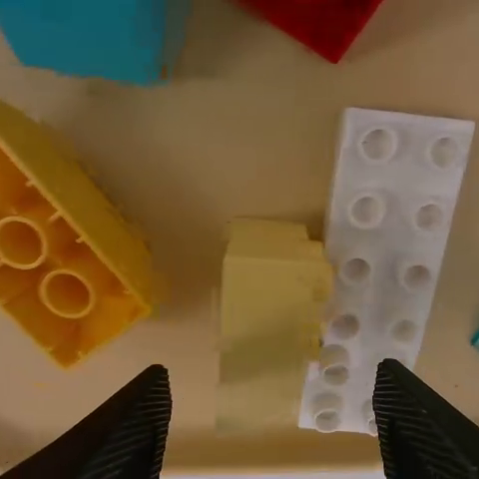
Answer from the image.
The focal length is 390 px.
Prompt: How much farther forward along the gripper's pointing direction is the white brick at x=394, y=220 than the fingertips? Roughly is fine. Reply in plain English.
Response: Something like 3 centimeters.

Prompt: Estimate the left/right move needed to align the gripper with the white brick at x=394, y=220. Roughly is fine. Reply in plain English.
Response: It comes to 3 centimeters right.

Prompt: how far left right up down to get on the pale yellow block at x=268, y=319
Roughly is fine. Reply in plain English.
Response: 0 centimeters left and 2 centimeters up to line up with the pale yellow block at x=268, y=319.

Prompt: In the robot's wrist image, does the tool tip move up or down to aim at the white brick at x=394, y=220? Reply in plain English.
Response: The gripper should go up.

